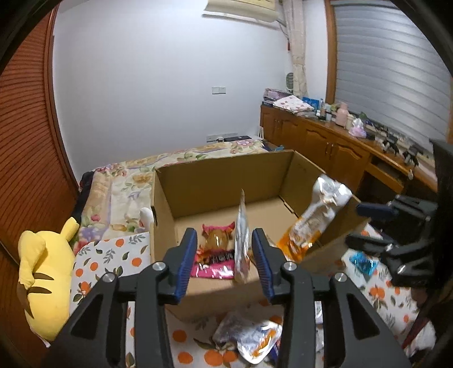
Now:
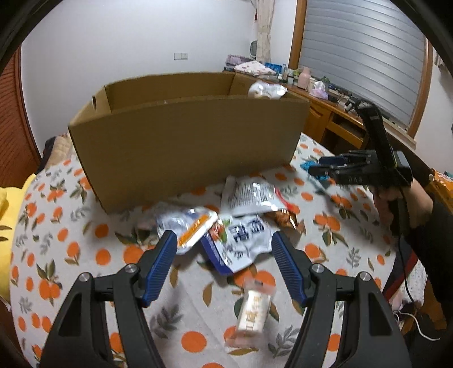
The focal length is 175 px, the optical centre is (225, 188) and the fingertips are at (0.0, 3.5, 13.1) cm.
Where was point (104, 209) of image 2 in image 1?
[179, 318]
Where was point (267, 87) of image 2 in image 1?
[332, 186]
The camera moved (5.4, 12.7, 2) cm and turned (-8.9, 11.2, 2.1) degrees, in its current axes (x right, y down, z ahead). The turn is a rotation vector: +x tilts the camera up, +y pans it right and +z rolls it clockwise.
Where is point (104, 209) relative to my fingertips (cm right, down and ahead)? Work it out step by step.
Match in image 1: (179, 318)
Lens distortion: too large to triangulate
Depth: about 16.9 cm
Right of the camera: about -14.2 cm
Down from the camera: about 2.5 cm
From the fingertips = (right, down, depth) - fingertips = (-14.2, 2.5, 16.9) - (0.0, 3.5, 13.1) = (-14.2, -1.0, 3.8) cm
Between the fingers? no
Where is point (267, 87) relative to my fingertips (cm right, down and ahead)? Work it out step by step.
Match in image 1: (332, 186)
Lens distortion: too large to triangulate
Depth: about 26.1 cm
Right of the camera: about 7.4 cm
Down from the camera: about -17.5 cm
From the fingertips = (right, down, depth) - fingertips = (7.4, -17.5, 26.1) - (0.0, 3.5, 13.1) = (7.4, -21.0, 13.0) cm
Between the fingers? no
